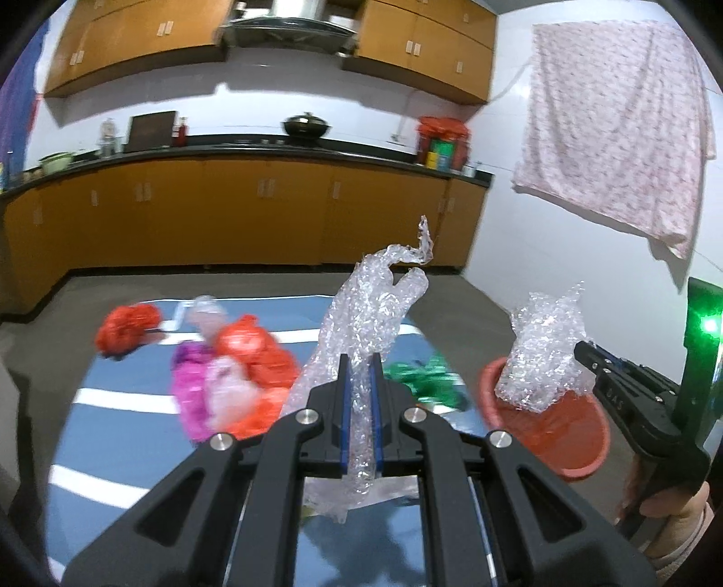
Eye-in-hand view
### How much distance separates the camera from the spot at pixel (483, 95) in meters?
1.59

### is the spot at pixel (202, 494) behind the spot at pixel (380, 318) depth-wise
No

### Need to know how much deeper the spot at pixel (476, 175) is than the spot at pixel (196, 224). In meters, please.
0.51

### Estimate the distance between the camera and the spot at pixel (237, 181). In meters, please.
1.32

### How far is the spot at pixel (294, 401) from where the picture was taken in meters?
0.13

